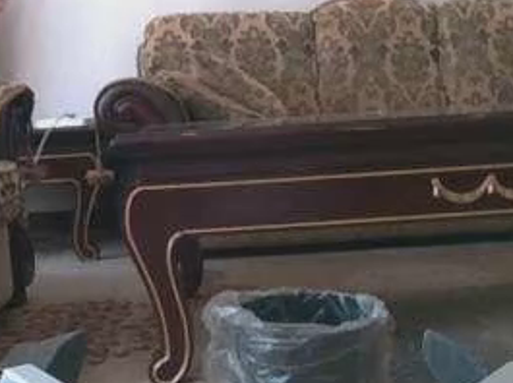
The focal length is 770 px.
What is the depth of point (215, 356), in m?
1.027
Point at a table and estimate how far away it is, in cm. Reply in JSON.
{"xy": [463, 173], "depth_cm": 148.1}
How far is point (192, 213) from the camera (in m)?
1.492
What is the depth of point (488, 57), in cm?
319.3
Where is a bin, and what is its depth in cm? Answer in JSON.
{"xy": [297, 349], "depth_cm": 95.8}
